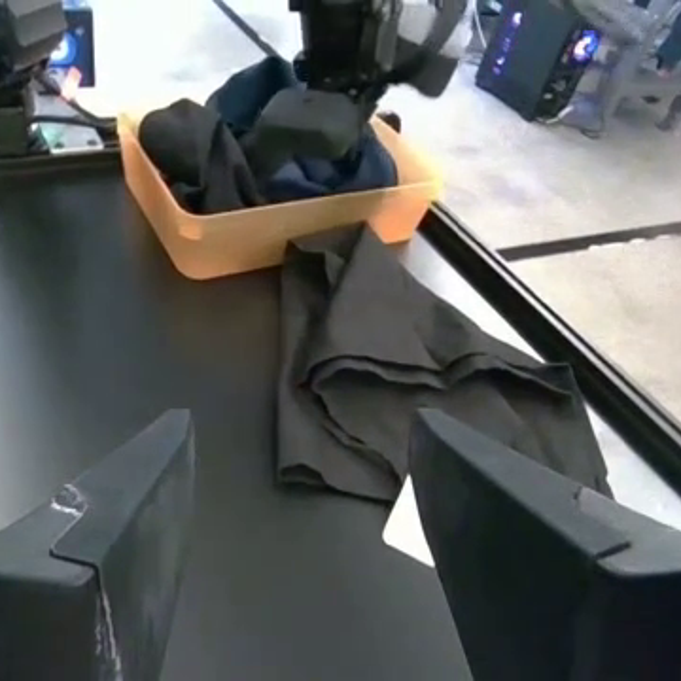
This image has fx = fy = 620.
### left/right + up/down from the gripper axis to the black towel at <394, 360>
The sideways and vertical offset from the gripper's axis to the black towel at <394, 360> is 8.1 cm to the right and 10.7 cm down.

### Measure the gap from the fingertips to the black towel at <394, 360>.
The Euclidean distance from the gripper fingertips to the black towel at <394, 360> is 31.8 cm.

